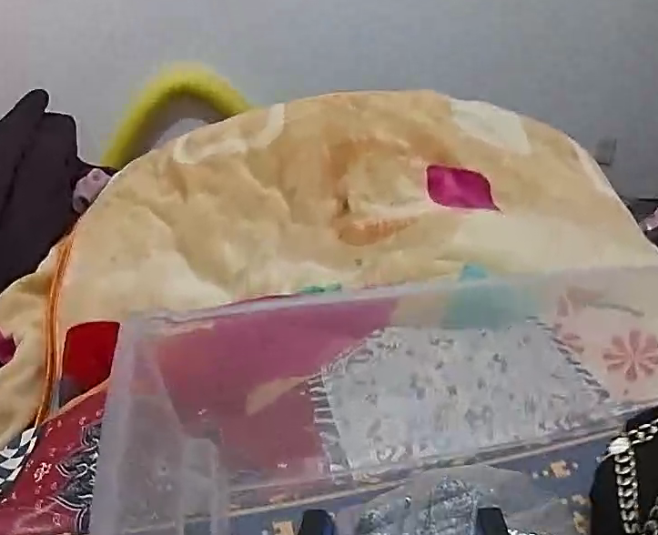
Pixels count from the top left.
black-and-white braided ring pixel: No black-and-white braided ring in view
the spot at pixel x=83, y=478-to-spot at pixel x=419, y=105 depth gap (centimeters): 46.0
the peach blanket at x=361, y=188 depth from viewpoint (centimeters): 63.9
